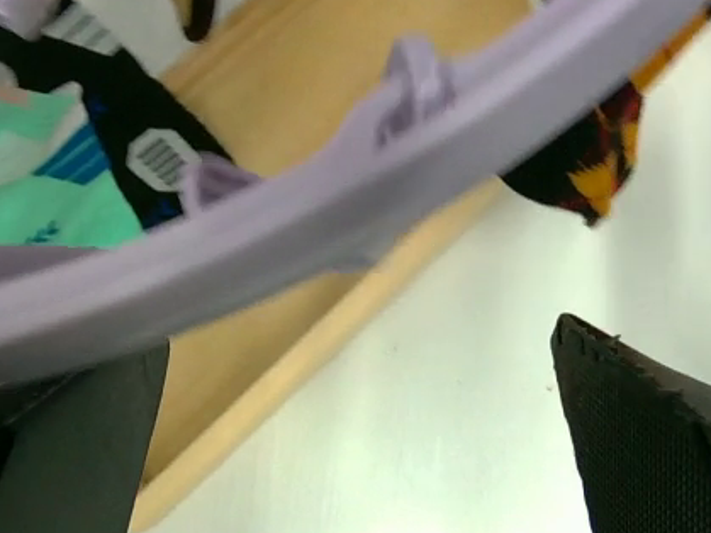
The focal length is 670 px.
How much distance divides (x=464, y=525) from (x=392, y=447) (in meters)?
0.070

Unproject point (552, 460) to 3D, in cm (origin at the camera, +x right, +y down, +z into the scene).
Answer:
(13.4, 13.2, 45.6)

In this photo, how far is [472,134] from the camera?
7.6cm

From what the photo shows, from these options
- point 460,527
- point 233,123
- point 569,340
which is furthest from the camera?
point 233,123

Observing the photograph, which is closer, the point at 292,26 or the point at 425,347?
the point at 425,347

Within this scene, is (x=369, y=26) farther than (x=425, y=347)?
Yes

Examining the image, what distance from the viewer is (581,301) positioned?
47.5 centimetres

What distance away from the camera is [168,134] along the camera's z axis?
0.472m

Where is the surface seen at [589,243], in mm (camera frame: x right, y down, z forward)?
(170, -17, 483)

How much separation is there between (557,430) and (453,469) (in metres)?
0.076

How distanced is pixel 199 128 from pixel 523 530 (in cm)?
36.5

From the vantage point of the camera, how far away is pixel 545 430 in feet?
1.509

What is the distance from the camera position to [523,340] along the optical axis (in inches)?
18.66

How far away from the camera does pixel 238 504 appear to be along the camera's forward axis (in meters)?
0.470

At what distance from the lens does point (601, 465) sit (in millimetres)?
120

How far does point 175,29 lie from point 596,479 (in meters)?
0.530

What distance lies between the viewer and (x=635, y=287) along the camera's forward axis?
1.554 feet

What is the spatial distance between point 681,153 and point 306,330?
1.007 feet

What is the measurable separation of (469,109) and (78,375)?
0.075 m

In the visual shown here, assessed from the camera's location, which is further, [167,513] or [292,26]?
[292,26]

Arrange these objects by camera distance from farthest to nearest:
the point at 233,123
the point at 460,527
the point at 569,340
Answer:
the point at 233,123
the point at 460,527
the point at 569,340

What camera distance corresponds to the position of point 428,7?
0.529 metres

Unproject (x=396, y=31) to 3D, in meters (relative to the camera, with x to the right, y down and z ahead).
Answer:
(0.033, -0.189, 0.527)
